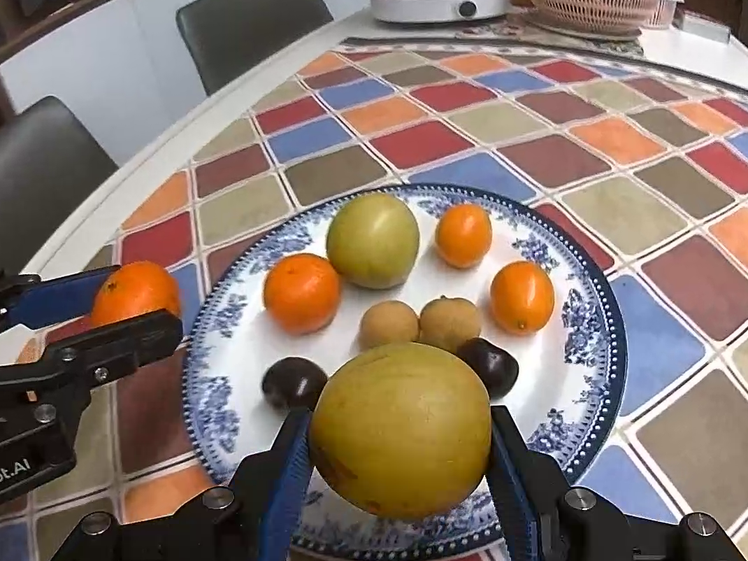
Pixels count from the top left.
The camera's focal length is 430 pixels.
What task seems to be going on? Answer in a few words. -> Picking up or placing fruit
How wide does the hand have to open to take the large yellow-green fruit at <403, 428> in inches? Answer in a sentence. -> For the large yellow-green fruit at <403, 428>, the width is 1.8 inches.
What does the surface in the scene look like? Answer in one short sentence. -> It is a table with a multicoloured checked pattern of red, blue, orange, brown and beige squares.
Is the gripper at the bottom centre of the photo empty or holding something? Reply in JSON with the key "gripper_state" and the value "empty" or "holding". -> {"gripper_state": "holding"}
